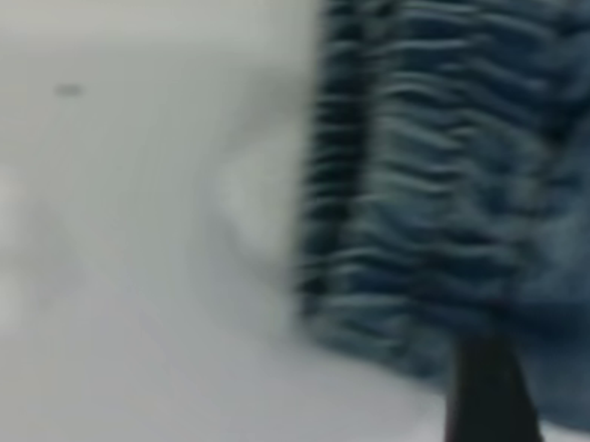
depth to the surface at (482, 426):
10.0 centimeters
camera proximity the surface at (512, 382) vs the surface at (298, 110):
the surface at (512, 382)
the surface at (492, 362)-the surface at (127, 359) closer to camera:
the surface at (492, 362)
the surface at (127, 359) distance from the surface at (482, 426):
12.9 centimeters
